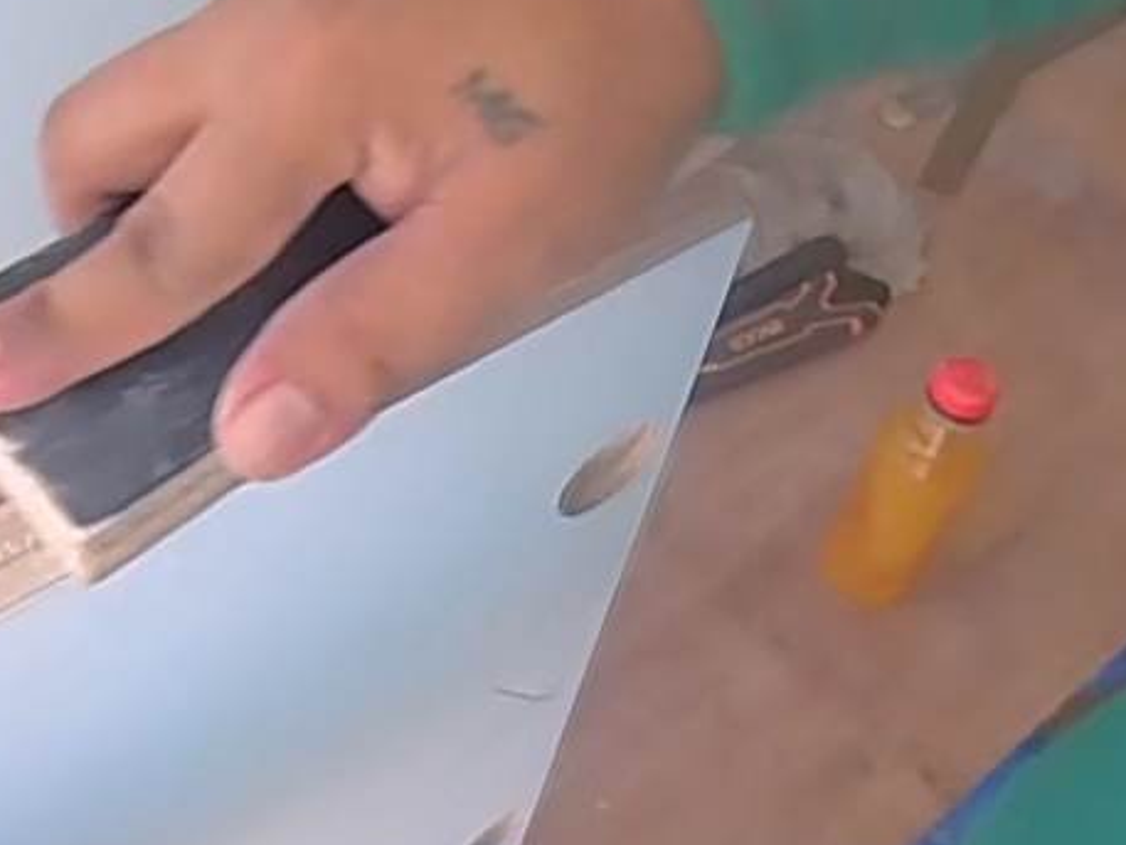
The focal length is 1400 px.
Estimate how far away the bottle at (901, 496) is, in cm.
72.3
